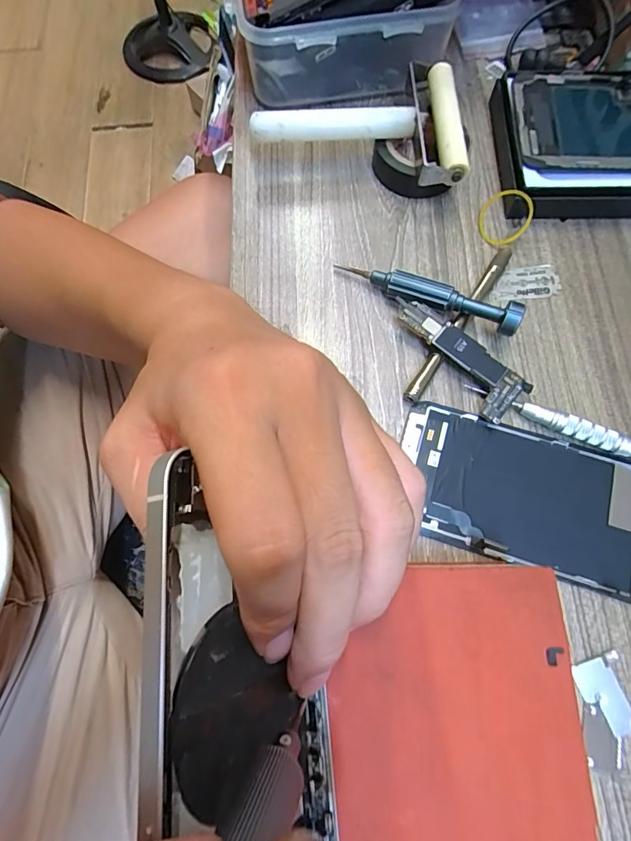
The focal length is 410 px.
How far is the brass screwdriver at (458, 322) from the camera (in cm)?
23.2
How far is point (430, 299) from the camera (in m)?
0.224
